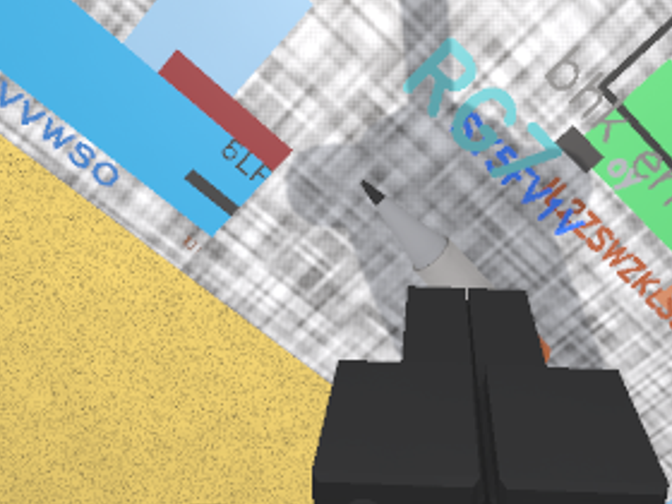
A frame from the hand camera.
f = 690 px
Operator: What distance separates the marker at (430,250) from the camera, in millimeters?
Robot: 262 mm
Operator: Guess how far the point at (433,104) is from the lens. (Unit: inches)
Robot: 10.0 in
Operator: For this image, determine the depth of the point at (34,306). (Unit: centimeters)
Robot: 105.3 cm
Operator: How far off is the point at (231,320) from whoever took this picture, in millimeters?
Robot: 1037 mm
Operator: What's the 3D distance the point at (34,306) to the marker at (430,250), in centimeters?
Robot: 92.0 cm
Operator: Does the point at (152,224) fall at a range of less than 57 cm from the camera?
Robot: yes
